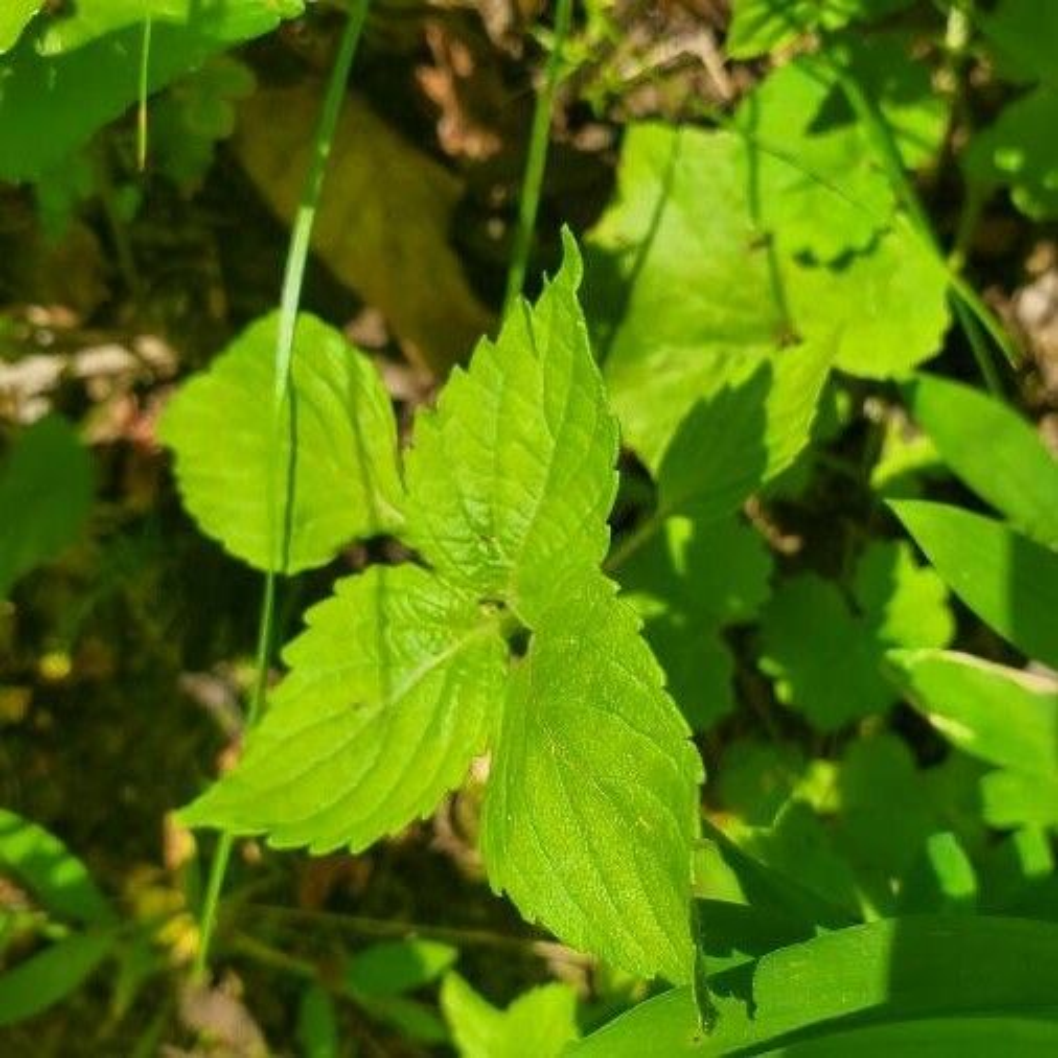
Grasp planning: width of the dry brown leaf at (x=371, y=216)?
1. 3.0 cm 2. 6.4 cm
1
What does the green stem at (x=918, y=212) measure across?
0.3 cm.
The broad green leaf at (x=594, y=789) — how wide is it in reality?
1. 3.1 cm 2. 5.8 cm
1
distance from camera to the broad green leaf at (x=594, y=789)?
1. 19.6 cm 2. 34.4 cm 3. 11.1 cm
2
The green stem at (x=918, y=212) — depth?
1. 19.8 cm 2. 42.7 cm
2
